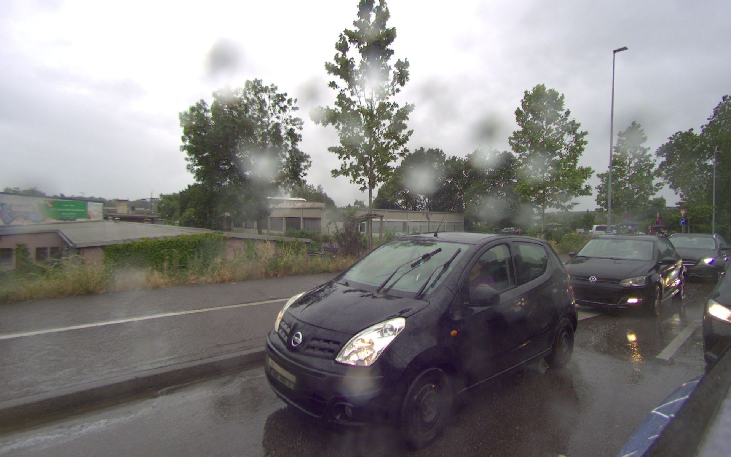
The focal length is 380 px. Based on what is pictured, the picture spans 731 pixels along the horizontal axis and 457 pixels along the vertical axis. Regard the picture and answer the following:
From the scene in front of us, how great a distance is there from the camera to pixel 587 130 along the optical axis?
19.3 metres

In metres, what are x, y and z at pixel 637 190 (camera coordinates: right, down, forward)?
(19.74, -2.31, 26.92)

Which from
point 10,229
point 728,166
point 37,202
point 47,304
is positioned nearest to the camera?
point 47,304

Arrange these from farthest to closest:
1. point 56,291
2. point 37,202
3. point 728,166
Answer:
point 728,166 → point 37,202 → point 56,291

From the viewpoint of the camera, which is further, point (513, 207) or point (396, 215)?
point (513, 207)

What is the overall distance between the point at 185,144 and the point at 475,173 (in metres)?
48.3

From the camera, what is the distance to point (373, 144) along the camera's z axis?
42.0ft

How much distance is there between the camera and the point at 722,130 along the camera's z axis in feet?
147

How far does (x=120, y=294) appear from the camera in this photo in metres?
6.53

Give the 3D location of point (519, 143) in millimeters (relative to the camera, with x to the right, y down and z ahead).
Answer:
(8740, -4302, 20842)

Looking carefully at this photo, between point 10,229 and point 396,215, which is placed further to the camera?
point 396,215

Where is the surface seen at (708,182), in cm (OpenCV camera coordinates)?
(4289, -486, 4662)

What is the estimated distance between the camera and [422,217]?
194 ft

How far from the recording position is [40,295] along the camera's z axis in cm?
619

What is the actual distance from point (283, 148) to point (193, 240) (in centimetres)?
2283

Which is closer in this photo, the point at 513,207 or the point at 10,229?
the point at 10,229

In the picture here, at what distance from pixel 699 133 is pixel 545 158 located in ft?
157

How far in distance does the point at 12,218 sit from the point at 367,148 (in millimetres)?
50094

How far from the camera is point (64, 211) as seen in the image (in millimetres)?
45215

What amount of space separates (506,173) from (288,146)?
39.5 meters

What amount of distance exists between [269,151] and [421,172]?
49.1m

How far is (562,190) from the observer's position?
20.2m

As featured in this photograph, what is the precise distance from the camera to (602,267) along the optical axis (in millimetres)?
6801
